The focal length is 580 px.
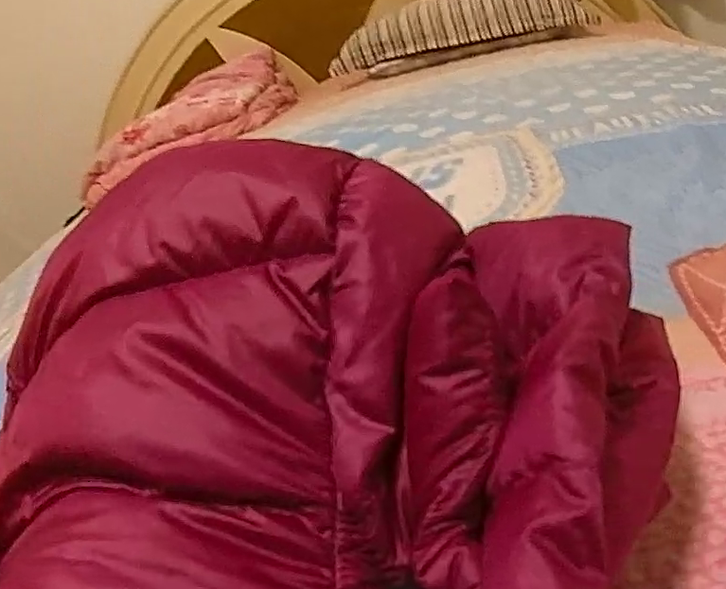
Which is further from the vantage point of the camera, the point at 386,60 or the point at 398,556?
the point at 386,60

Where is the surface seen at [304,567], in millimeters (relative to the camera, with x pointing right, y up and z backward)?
(-13, -53, -105)

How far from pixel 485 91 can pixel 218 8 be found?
45.64 inches

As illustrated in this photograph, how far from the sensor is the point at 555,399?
98 mm

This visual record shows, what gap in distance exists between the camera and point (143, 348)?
0.13 metres

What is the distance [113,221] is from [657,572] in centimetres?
18.3

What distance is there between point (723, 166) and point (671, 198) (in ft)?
0.21

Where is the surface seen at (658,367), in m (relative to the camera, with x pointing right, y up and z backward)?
(0.067, -0.015, -0.120)

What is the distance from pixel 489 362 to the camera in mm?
119

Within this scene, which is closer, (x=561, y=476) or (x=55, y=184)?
(x=561, y=476)

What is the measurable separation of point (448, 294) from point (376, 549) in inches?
2.27

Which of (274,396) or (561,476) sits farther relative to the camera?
(274,396)

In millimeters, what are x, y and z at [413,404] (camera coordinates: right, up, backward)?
(10, -22, -118)

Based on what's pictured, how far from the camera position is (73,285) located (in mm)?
163

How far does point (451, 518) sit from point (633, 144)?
398mm

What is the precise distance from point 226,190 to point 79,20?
200.0 cm

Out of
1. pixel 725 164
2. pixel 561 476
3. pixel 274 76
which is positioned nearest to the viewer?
pixel 561 476

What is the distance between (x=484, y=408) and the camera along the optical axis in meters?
0.11

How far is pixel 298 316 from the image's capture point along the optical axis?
13.2 centimetres

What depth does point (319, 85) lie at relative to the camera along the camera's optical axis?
1.63 metres

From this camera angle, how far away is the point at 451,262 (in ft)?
0.46

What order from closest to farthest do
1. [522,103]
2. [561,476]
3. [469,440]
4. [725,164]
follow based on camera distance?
[561,476] → [469,440] → [725,164] → [522,103]

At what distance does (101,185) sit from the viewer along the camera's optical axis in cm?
135.3
